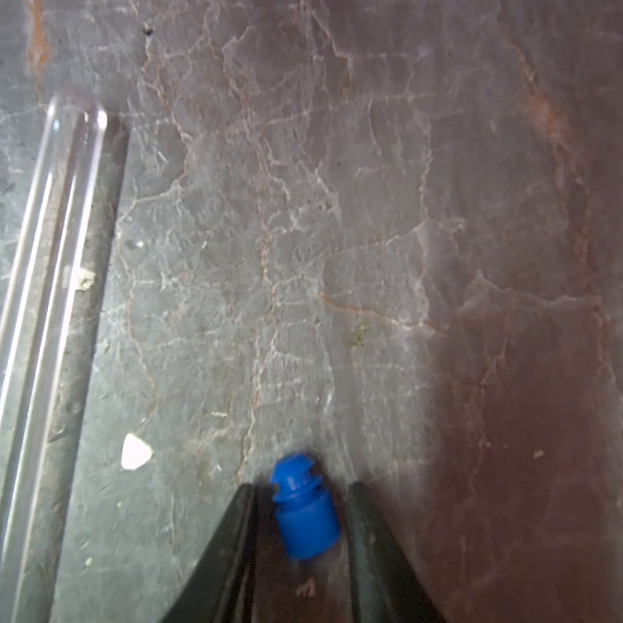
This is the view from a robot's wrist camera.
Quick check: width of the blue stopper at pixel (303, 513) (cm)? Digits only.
1.5
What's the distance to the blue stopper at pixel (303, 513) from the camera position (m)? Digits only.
0.089
